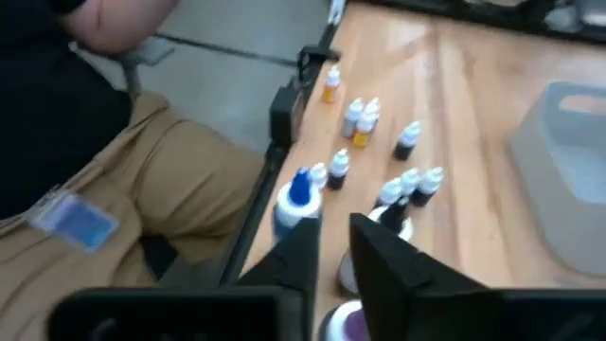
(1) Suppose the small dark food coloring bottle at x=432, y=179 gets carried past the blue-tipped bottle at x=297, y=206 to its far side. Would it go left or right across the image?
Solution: left
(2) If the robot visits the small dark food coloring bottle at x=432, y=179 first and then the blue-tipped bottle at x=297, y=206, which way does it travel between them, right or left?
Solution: left
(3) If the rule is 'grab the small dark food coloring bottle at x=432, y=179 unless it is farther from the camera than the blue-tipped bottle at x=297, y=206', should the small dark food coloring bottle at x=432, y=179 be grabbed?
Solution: no
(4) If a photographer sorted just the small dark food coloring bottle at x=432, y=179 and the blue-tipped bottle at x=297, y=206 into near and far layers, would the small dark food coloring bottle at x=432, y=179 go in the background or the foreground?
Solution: the background
